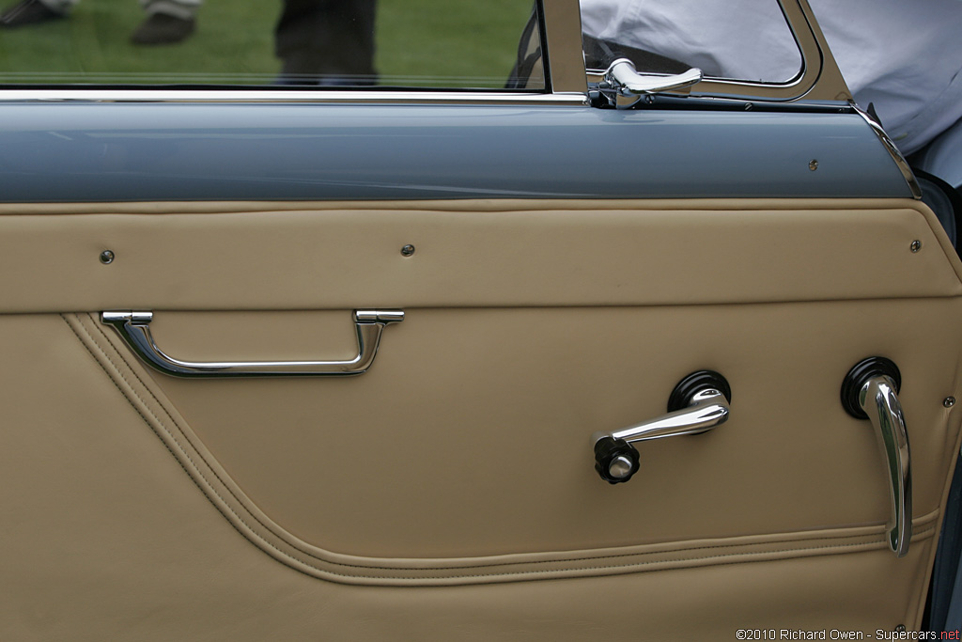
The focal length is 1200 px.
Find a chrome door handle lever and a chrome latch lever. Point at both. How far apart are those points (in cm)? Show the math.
Chrome door handle lever: at (184, 367), depth ~ 87.6 cm
Chrome latch lever: at (892, 438), depth ~ 94.7 cm
Gap in the image plane ~ 54.2 cm
Depth gap = 94.7 - 87.6 = 7.1 cm
Distance = sqrt(gap in the image plane**2 + depth gap**2) = sqrt(54.2**2 + 7.1**2) = 54.7 cm
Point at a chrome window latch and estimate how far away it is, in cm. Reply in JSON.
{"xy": [641, 83], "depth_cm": 90.4}
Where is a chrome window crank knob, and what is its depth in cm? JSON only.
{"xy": [679, 419], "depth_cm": 90.6}
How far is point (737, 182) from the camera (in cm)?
92.2
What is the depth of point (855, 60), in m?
1.124
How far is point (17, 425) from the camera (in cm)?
87.1
